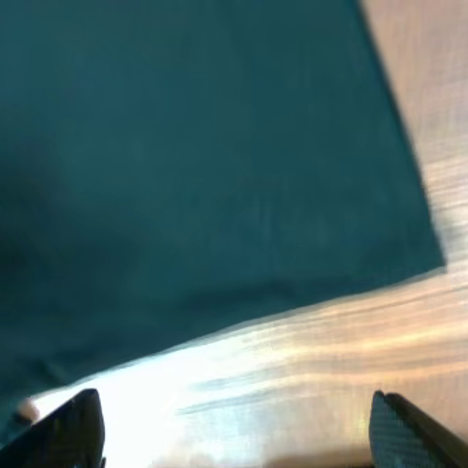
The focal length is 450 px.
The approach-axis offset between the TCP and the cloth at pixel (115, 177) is 21.7 cm.
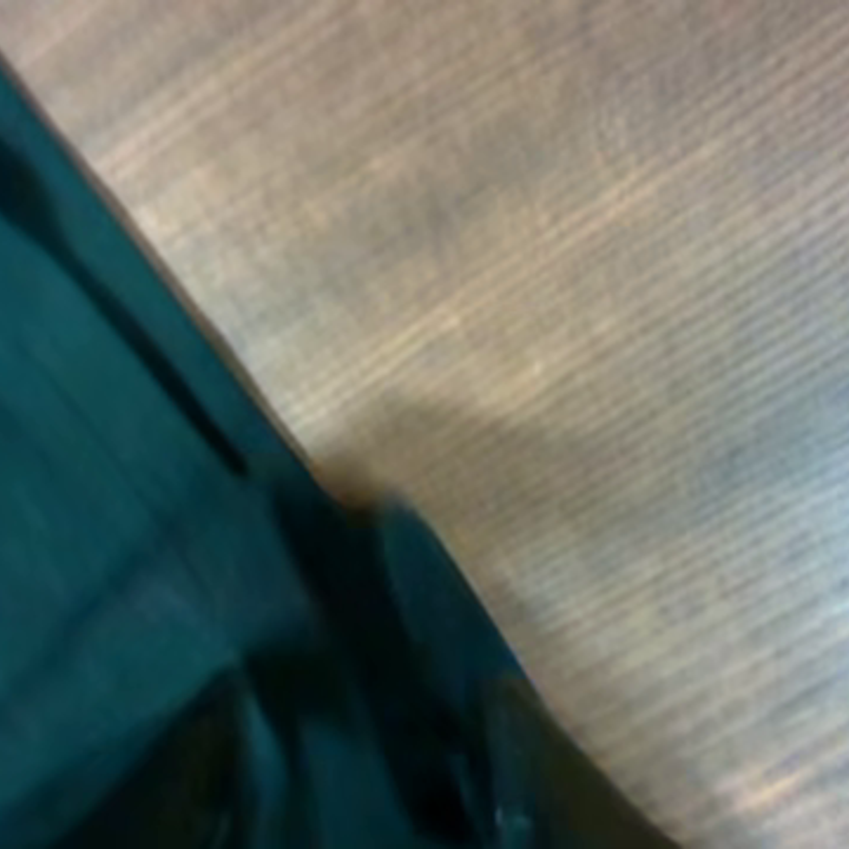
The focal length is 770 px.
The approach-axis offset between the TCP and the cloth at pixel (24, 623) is 3.3 cm.
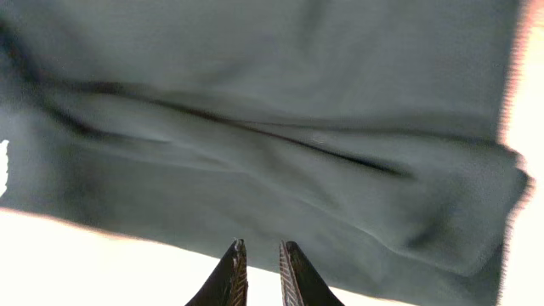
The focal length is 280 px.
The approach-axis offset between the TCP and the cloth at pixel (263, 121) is 11.0 cm.
